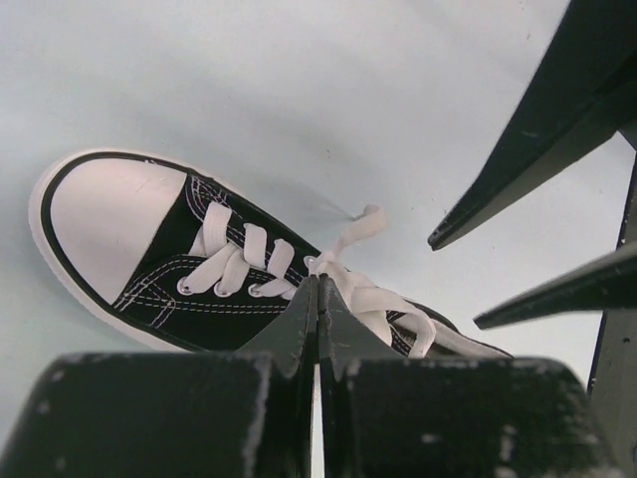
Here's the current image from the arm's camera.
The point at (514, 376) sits 33 millimeters from the camera.
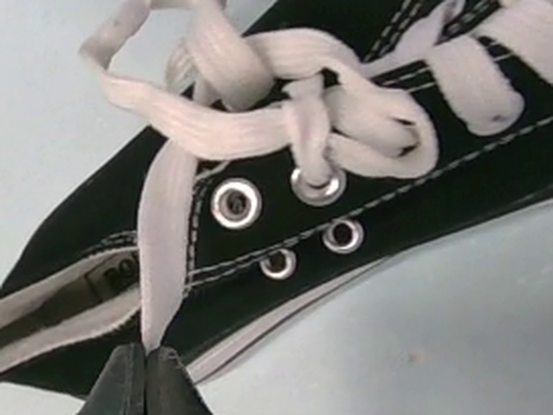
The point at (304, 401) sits 222 millimeters from the camera.
